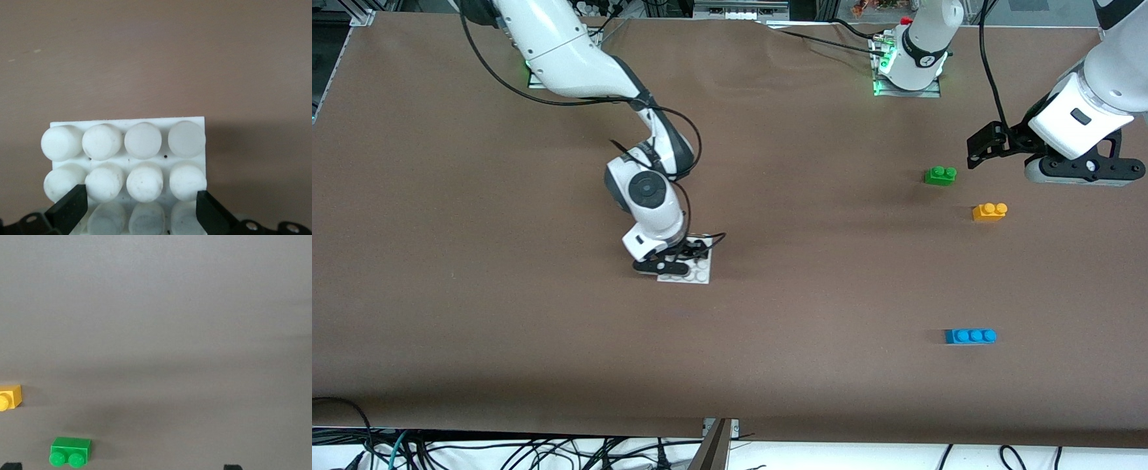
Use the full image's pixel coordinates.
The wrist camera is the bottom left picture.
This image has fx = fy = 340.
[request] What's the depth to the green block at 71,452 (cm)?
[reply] approximately 57.0 centimeters
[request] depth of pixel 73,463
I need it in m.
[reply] approximately 0.564 meters
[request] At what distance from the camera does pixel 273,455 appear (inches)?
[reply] approximately 24.9 inches
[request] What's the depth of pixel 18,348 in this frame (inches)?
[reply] approximately 22.7 inches
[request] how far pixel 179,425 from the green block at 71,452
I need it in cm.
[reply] approximately 19.4 centimeters
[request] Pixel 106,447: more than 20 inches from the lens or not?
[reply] yes
